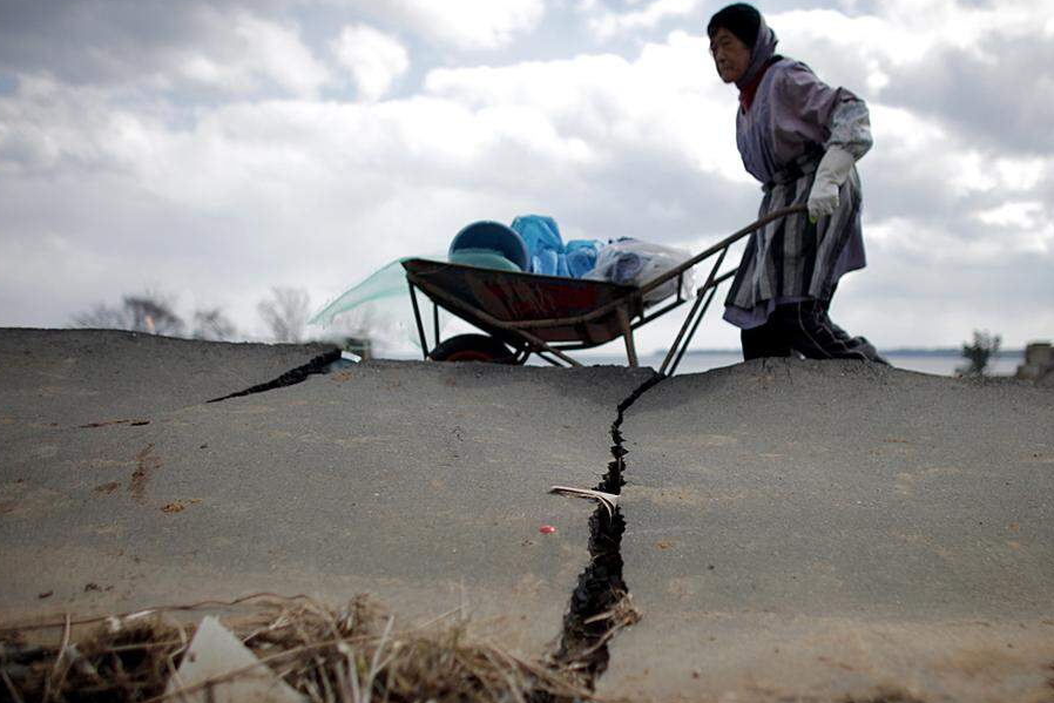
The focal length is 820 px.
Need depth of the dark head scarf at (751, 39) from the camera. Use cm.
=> 294.4 cm
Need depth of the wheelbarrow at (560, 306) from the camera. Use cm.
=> 316.6 cm
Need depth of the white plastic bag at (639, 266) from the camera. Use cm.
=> 324.4 cm
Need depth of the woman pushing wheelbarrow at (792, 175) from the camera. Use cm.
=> 302.9 cm
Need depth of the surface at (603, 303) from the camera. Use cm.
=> 315.4 cm
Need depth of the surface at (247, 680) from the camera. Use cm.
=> 118.5 cm
